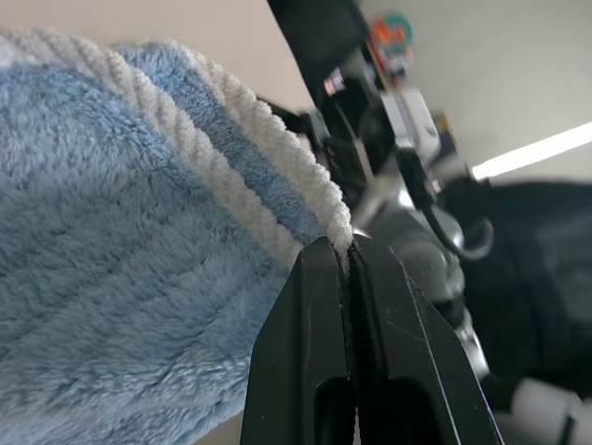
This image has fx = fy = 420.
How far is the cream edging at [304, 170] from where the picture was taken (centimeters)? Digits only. 10.3
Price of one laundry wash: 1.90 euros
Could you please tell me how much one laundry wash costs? 1.90 euros
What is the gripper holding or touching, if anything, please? The corner edging of a fluffy cloth
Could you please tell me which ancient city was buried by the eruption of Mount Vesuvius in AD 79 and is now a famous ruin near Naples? Pompeii
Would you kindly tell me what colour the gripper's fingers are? The gripper's fingers are black.
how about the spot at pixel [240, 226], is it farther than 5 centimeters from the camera Yes.
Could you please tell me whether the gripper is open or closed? Closed, or very nearly
